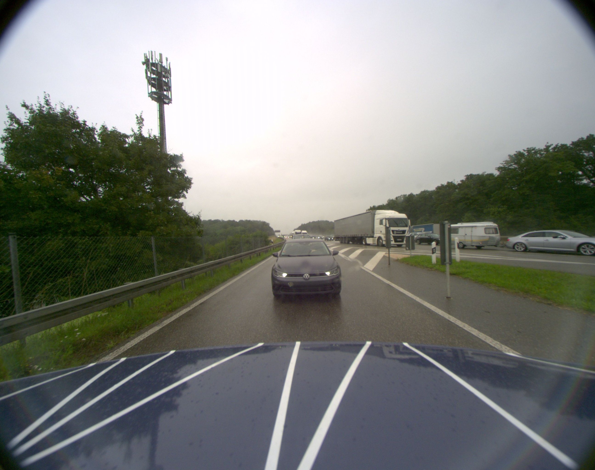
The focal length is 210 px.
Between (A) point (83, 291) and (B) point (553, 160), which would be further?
(B) point (553, 160)

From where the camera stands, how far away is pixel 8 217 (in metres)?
5.81

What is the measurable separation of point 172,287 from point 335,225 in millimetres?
32707

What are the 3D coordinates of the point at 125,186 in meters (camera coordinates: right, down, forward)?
(-6.45, -1.90, 7.80)

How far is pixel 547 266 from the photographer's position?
8.00 m

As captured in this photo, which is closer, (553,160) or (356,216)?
(356,216)

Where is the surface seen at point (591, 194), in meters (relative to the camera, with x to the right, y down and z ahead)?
(94.15, -13.72, 67.18)

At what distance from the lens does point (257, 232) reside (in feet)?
77.3

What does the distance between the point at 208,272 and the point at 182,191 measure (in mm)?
6259

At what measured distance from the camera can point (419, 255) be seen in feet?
41.4

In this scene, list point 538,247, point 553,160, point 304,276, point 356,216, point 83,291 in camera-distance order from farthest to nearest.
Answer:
point 553,160, point 356,216, point 538,247, point 83,291, point 304,276

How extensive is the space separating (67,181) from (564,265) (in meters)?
18.2

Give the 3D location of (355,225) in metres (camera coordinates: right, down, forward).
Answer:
(7.57, -1.54, 27.98)

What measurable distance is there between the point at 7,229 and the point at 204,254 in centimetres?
540

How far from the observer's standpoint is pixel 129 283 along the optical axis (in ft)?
22.2

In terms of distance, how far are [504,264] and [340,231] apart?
25590 millimetres

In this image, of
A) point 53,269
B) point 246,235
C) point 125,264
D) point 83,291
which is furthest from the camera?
point 246,235

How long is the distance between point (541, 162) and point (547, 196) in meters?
9.54

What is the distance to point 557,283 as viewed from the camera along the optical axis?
5.45 m

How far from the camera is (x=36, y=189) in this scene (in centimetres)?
557

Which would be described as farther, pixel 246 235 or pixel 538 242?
pixel 246 235

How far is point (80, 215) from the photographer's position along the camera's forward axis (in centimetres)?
711

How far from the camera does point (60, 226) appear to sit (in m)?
5.80
